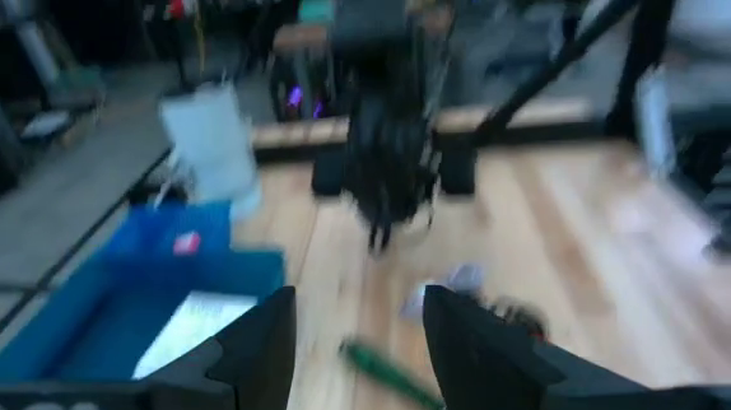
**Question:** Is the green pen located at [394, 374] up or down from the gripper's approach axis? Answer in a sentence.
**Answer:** In gripper coordinates, the vertical direction toward the green pen located at [394, 374] is down.

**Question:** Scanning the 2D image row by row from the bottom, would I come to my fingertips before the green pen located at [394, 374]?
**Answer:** No.

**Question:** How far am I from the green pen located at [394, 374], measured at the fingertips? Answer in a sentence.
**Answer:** The distance from the fingertips to the green pen located at [394, 374] is 28.3 cm.

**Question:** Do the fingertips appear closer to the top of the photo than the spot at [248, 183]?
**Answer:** No.

